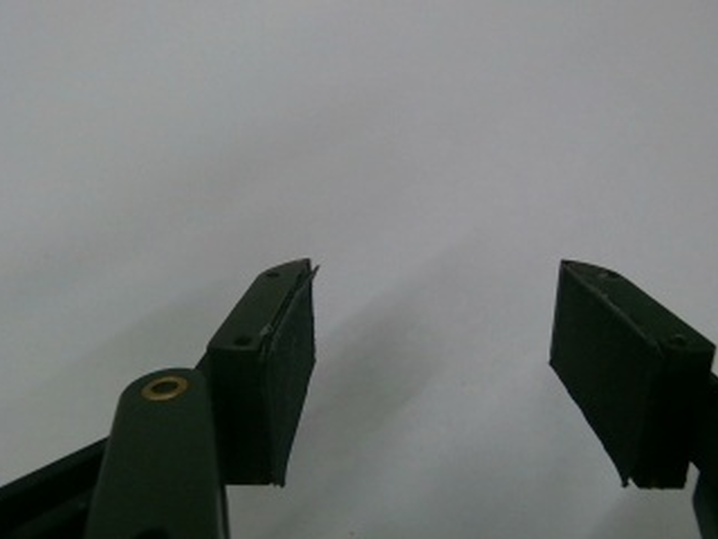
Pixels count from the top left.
**Question:** What's the depth of the spot at pixel <523, 70> in this frame? Give it in m.
**Answer:** Roughly 0.186 m

**Question:** Roughly how far is the spot at pixel <523, 70> from the spot at pixel <366, 445> in the actual scene? Give it in m.
**Answer:** Roughly 0.151 m

**Question:** how far away is the spot at pixel <485, 299> from the spot at pixel <106, 135>
Give it in m.
**Answer:** Roughly 0.132 m

**Question:** How far does the spot at pixel <532, 126> lie from the point of view of this shot? Give it in m.
**Answer:** Roughly 0.174 m

**Question:** How far away from the viewer does the spot at pixel <541, 142> sit? Give it in m.
**Answer:** Roughly 0.172 m

**Question:** Judge whether the spot at pixel <366, 445> lies more than 0.16 m away from the camera. True or false?
**Answer:** False

**Question:** Would you say the spot at pixel <102, 198> lies more than 0.34 m from where the camera is? True or false?
**Answer:** False

